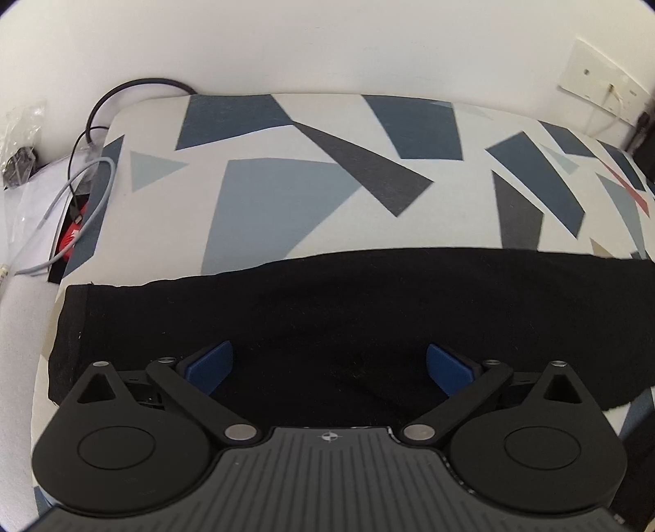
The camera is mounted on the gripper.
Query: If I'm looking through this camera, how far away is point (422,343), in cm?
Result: 14.7 cm.
